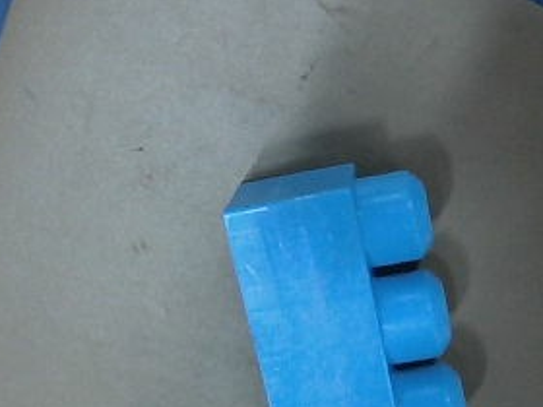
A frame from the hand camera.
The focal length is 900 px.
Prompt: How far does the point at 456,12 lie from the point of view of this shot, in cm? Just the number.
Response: 26.1

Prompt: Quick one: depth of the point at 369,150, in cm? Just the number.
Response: 27.8

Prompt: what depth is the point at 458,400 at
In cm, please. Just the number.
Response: 27.0

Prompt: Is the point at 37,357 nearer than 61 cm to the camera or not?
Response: Yes.

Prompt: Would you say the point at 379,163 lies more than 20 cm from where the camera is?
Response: Yes.

